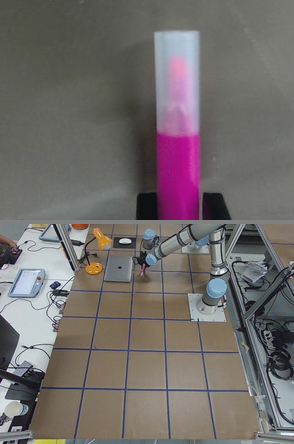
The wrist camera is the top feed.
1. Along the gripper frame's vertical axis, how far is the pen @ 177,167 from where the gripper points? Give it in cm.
2.3 up
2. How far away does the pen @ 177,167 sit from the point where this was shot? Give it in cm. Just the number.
14.9
